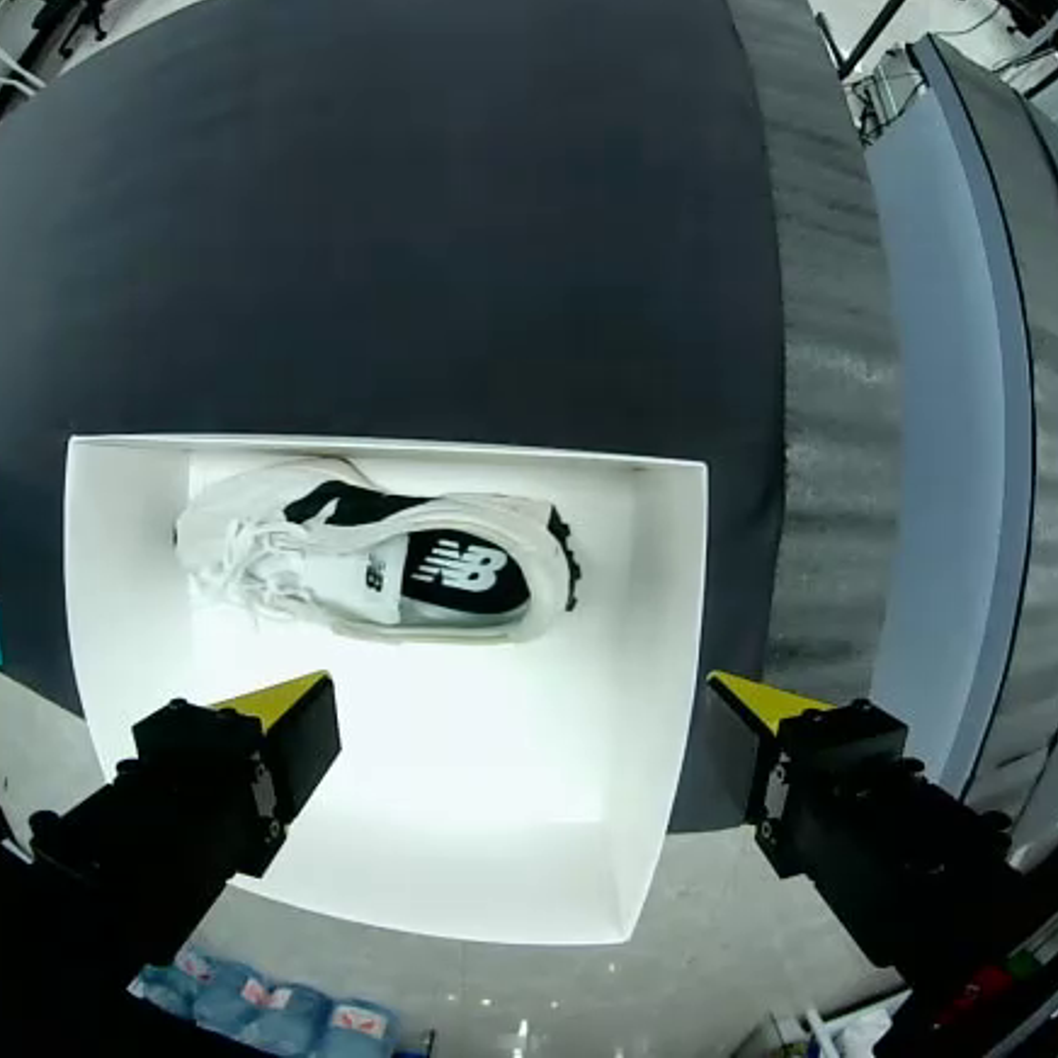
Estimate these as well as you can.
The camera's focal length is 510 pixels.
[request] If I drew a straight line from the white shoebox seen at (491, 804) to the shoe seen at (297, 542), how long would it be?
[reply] About 10.4 inches, straight-line.
